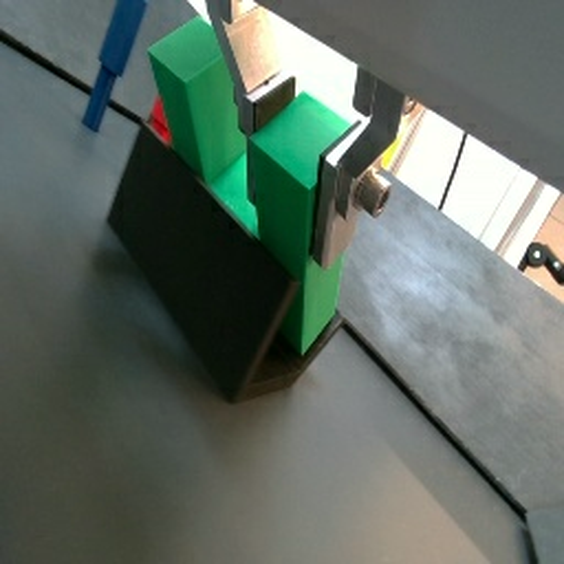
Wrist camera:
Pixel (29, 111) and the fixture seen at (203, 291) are 20.1 centimeters apart.
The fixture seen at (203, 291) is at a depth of 16.1 centimeters.
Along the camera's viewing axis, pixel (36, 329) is 11.2 centimeters out.
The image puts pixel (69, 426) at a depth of 9.5 centimeters.
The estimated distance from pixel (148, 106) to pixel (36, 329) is 44.9 centimeters.
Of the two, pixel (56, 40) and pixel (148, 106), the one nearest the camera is pixel (56, 40).
